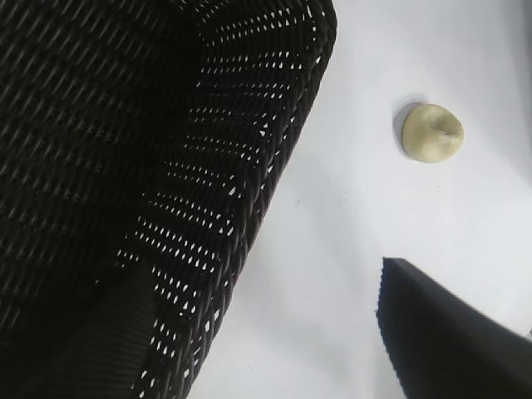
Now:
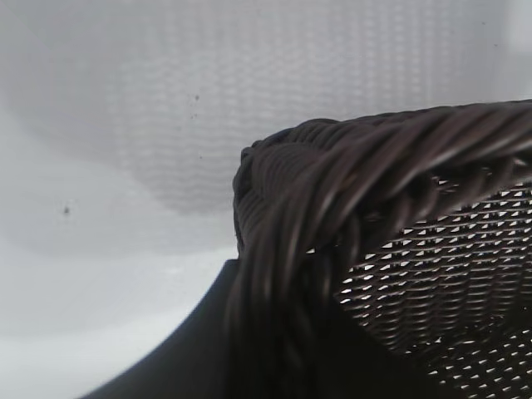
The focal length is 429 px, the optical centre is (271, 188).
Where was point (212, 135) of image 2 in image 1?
out of view
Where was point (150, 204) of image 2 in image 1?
out of view
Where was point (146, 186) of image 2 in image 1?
out of view
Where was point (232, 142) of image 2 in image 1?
out of view
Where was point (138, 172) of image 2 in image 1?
out of view
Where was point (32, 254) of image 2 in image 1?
out of view
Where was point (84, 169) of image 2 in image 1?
out of view
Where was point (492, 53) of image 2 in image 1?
out of view
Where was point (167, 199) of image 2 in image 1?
out of view
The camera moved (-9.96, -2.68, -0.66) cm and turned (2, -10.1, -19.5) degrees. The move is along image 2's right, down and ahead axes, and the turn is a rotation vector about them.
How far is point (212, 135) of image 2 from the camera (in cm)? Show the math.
In image 1: out of view, so can't triangulate
Depth by eye ≈ 25.2 cm
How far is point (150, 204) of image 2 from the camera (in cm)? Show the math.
In image 1: out of view, so can't triangulate
Depth by eye ≈ 24.9 cm
